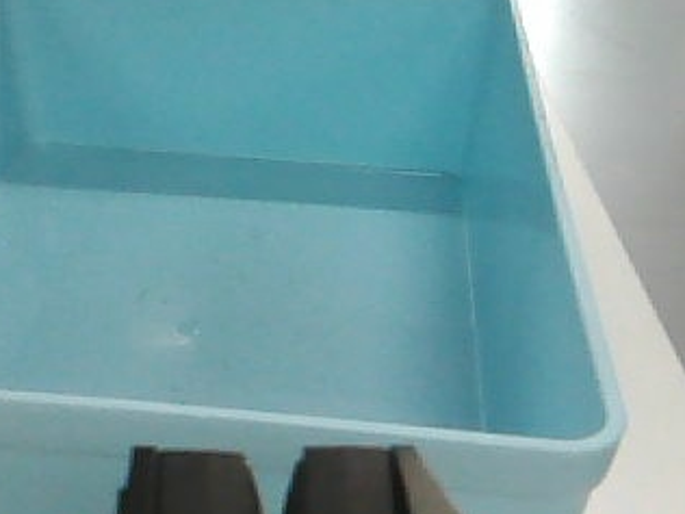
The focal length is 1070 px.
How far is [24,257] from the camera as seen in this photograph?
0.449 m

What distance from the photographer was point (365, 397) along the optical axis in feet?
1.271

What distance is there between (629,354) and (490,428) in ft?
0.259

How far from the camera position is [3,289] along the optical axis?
1.403 ft

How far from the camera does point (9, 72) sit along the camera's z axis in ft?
1.649

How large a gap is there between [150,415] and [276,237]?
257mm

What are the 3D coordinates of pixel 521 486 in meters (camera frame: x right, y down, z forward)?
(0.037, 0.048, 0.227)

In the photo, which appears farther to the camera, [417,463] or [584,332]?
[584,332]

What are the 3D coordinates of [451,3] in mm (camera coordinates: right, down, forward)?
(50, -117, 490)

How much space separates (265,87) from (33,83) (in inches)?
4.49

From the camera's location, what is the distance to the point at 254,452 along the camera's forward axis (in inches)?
8.92

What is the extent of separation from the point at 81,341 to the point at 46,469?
6.88 inches

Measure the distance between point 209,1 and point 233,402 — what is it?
206 millimetres

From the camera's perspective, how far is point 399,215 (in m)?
0.497

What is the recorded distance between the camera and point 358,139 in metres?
0.524

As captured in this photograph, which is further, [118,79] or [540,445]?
[118,79]

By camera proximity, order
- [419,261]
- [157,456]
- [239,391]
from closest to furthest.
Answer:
1. [157,456]
2. [239,391]
3. [419,261]

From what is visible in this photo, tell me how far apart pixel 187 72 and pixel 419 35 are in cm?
11.2

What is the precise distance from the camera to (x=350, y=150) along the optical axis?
52.8cm

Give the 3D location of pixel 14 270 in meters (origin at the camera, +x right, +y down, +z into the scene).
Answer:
(-0.137, 0.005, 0.439)

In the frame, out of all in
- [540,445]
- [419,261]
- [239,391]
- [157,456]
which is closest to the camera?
[157,456]

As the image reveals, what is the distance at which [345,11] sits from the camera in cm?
49.2
